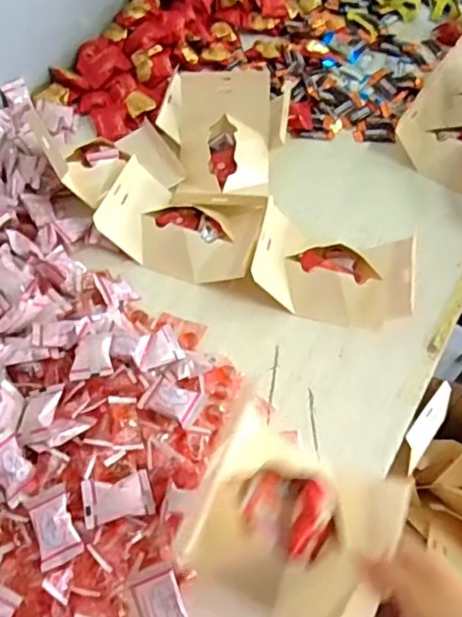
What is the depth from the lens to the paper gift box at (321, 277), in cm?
71.2
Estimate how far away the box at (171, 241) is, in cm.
74.8
